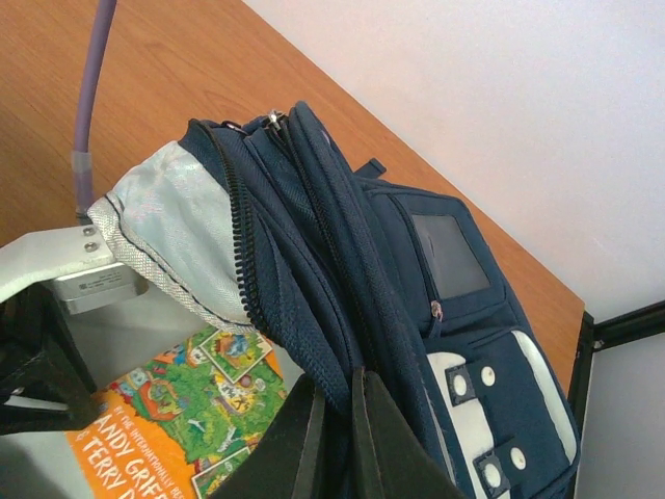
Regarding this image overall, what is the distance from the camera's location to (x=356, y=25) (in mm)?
555

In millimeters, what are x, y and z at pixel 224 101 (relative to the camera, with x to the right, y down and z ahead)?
(-135, -184, 506)

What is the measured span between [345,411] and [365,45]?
0.582 m

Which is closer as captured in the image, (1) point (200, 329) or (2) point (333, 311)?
(2) point (333, 311)

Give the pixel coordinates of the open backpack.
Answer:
[384,239]

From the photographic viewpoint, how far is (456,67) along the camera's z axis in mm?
518

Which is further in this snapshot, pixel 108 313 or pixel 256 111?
pixel 256 111

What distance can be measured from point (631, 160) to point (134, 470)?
58.4 cm

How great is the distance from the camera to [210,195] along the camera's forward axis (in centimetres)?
11.9

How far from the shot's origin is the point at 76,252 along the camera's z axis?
0.206 meters

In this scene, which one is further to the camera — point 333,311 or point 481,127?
point 481,127

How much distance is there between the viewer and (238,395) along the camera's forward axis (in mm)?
307

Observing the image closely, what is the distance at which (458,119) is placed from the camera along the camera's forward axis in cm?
55.9

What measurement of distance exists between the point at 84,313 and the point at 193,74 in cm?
33.0

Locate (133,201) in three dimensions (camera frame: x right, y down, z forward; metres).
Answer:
(-0.061, -0.014, 0.123)

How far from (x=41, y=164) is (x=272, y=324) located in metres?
0.392

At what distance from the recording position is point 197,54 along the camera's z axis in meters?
0.525

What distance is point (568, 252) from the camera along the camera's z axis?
59.3cm
